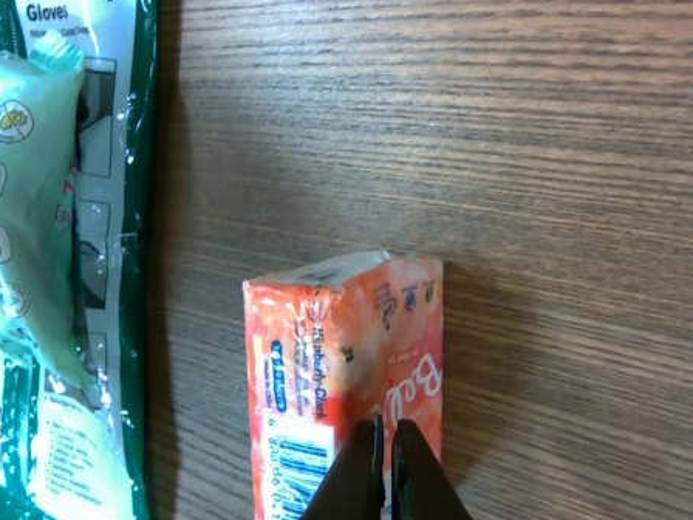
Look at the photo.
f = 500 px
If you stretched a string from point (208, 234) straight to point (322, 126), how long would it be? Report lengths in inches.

It comes to 2.3 in.

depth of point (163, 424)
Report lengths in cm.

Roughly 20.2 cm from the viewpoint.

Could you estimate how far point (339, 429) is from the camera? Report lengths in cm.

Roughly 9.5 cm from the viewpoint.

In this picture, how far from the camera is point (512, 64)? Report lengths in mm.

The depth is 119 mm.

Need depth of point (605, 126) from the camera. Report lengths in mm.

Depth: 110 mm.

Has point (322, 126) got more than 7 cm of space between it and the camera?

Yes

